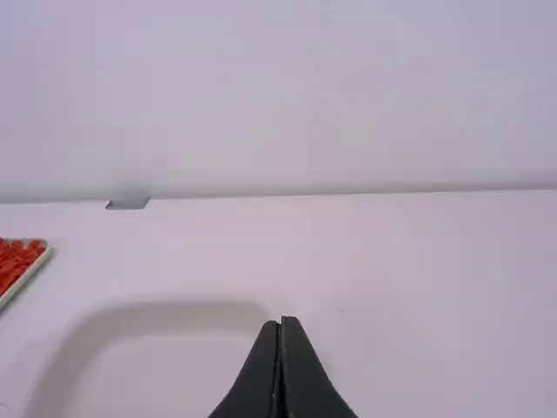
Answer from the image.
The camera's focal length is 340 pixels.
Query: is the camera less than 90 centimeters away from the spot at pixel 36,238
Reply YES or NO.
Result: YES
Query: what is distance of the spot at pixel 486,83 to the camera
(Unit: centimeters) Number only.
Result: 52.3
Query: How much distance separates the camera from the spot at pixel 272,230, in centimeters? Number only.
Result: 49.4
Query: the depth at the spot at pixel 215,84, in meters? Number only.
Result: 0.514
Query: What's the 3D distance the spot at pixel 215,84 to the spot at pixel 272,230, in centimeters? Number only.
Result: 23.6
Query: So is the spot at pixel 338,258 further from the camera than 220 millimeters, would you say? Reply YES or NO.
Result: YES
